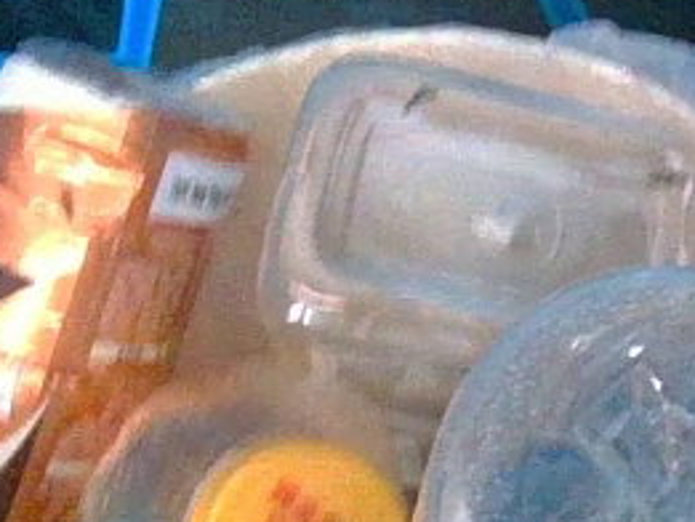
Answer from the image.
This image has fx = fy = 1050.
<question>If I'm looking through this camera, how far away is the point at (134, 307)?
a: 23.1 cm
b: 40.4 cm</question>
<answer>a</answer>
<question>Depth reading at the point at (464, 137)?
a: 40.3 cm
b: 18.8 cm
c: 185.1 cm
d: 86.4 cm</question>
<answer>b</answer>
<question>From the camera, how far is the point at (198, 1)?
a: 84.1 cm
b: 49.6 cm
c: 142.6 cm
d: 241.9 cm</question>
<answer>b</answer>
<question>With the point at (635, 203) as zero, what's the depth of the point at (81, 334)?
a: 7.0 cm
b: 4.7 cm
c: 10.6 cm
d: 3.1 cm</question>
<answer>b</answer>
<question>Is the point at (9, 478) less than 11 cm out from the lens?
a: No
b: Yes</question>
<answer>a</answer>
<question>What depth does the camera see the point at (248, 163) at?
a: 45.3 cm
b: 6.8 cm
c: 24.1 cm
d: 12.8 cm</question>
<answer>c</answer>
<question>What's the as-the-crow-flies distance from the point at (81, 334) to the point at (635, 203)?
a: 43.4 cm
b: 28.2 cm
c: 18.3 cm
d: 11.9 cm</question>
<answer>d</answer>
